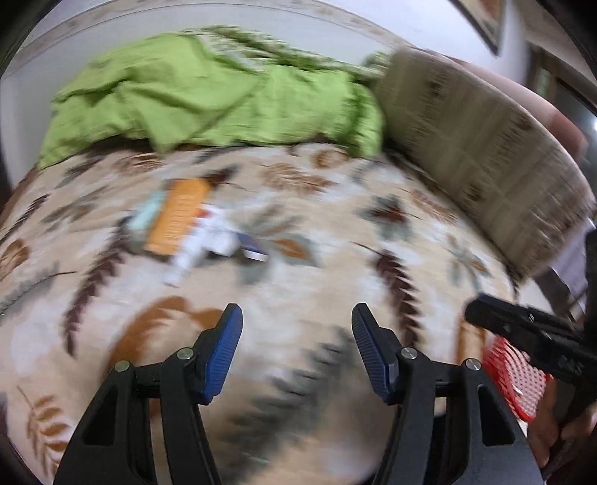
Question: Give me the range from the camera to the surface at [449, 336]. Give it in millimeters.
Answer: 233

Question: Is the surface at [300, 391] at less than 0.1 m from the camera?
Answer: nope

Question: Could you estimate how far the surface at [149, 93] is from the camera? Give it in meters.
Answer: 0.340

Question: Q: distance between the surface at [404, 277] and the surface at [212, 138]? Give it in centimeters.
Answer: 51.7

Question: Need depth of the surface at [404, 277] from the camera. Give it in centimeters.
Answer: 29.7

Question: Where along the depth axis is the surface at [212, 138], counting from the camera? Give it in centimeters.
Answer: 49.5

